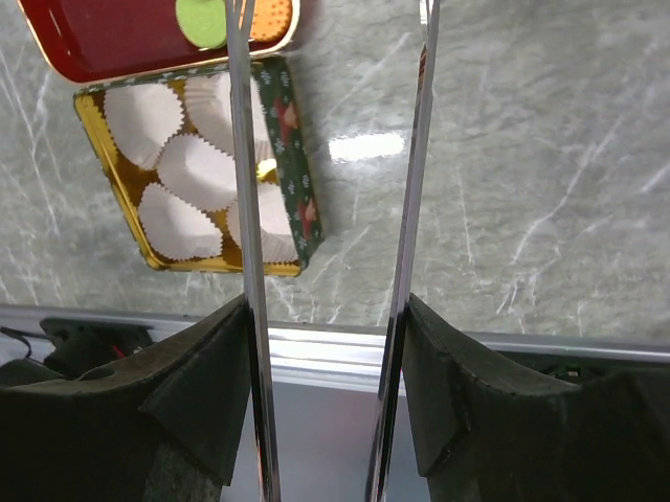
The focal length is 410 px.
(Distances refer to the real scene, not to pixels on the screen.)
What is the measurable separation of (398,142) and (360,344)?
22.8 cm

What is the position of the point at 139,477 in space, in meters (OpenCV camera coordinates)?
(-0.033, 0.037, 0.067)

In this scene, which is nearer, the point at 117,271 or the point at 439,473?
the point at 439,473

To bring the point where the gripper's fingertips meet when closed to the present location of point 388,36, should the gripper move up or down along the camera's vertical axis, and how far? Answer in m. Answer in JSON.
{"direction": "up", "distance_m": 0.165}

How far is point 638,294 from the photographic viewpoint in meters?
0.327

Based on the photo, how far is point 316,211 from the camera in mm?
371

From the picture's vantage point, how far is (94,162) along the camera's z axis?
42.4 centimetres

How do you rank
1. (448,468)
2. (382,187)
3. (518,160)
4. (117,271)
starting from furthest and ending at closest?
(117,271) → (382,187) → (518,160) → (448,468)

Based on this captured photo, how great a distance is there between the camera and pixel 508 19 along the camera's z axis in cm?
25.7

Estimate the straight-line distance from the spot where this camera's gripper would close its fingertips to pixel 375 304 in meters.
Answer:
0.269

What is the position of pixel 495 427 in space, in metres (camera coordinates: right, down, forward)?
(0.020, 0.023, 0.053)

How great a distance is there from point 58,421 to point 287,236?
342 mm

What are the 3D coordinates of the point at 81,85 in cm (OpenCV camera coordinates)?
(-22.7, -14.2, 35.4)

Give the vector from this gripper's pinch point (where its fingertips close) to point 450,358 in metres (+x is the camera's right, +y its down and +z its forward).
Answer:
(0.027, 0.004, -0.065)

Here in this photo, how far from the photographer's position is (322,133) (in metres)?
0.334

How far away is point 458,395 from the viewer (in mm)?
70

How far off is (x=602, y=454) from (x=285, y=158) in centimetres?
29.8

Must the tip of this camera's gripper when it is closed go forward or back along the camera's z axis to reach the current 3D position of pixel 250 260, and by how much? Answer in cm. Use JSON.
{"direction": "back", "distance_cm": 1.8}

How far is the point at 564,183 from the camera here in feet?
0.981

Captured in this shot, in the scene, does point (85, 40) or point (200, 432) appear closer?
point (200, 432)

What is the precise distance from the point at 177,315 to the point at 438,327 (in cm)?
48.0

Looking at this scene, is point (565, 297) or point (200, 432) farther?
point (565, 297)

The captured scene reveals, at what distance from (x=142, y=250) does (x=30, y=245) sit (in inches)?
10.08

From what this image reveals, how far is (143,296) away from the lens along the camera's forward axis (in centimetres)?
51.9

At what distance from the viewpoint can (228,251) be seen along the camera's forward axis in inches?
15.56

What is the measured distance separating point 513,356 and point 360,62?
0.297 meters

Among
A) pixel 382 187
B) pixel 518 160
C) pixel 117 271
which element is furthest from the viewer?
pixel 117 271
